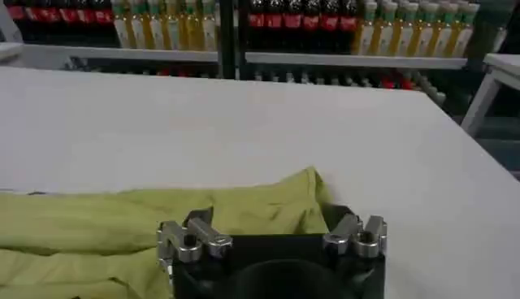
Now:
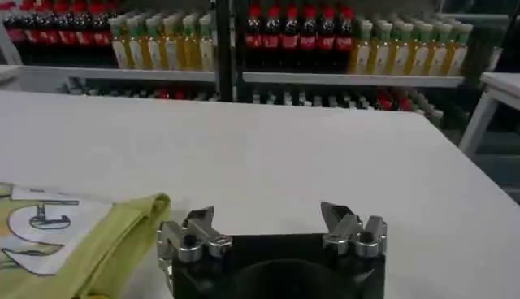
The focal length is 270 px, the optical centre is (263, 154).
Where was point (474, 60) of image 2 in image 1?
[479, 41]
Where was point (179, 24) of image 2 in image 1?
[181, 3]
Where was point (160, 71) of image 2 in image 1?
[162, 50]
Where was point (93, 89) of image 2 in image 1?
[95, 69]
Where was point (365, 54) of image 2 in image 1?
[368, 35]
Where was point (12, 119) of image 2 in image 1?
[21, 95]
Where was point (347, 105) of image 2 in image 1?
[350, 85]
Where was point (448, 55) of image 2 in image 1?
[452, 36]
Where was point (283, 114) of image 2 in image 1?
[285, 93]
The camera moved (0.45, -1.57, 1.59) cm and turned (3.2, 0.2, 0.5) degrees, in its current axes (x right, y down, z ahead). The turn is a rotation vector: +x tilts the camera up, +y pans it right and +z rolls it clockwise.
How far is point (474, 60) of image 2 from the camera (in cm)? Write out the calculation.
In image 1: (479, 41)
Lens distortion: small
Corrected for the turn = (479, 41) rotated by (-3.2, -0.2, -0.5) degrees = (472, 57)
Parallax in y = 57 - 60 = -3 px, too small to triangulate
Depth by eye ≈ 101.1 cm
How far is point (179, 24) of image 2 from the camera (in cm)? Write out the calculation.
In image 1: (181, 3)
Lens distortion: small
Corrected for the turn = (181, 3) rotated by (-3.2, -0.2, -0.5) degrees = (181, 23)
Parallax in x = 181 - 179 = 2 px, too small to triangulate
Depth by eye ≈ 108.3 cm
